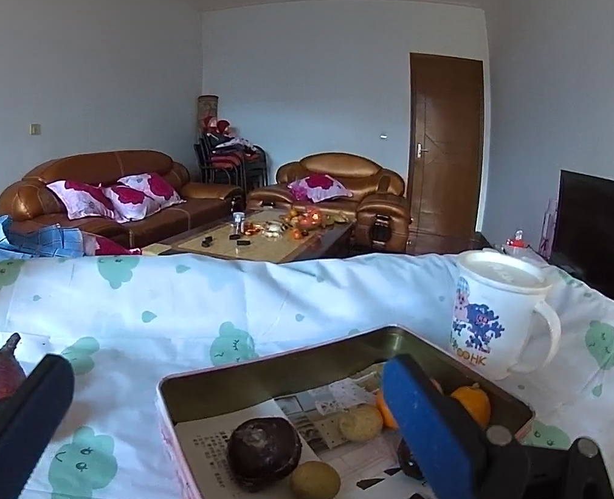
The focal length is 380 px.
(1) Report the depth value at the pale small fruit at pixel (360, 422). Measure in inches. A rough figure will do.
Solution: Roughly 9in
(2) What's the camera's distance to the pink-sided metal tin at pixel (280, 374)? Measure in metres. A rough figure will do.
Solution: Roughly 0.25m
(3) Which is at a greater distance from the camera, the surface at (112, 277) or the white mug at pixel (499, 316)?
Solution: The surface at (112, 277)
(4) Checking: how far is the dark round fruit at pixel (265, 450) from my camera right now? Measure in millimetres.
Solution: Roughly 183mm
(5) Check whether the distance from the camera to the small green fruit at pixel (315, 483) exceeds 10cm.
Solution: Yes
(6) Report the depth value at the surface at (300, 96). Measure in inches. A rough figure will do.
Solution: Roughly 165in
